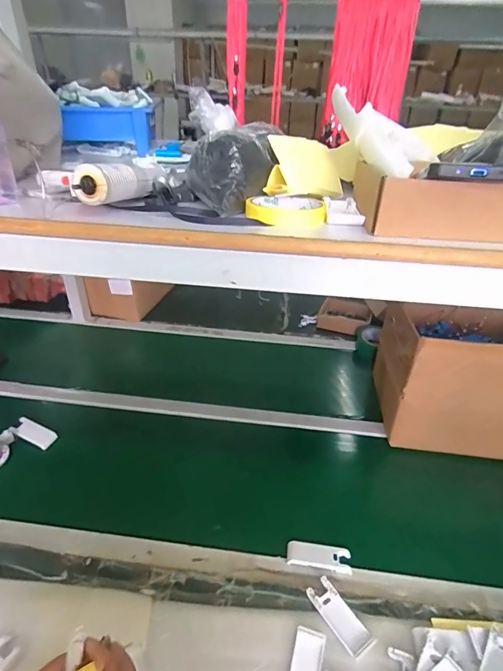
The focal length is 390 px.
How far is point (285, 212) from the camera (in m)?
0.437
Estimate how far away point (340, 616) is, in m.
0.573
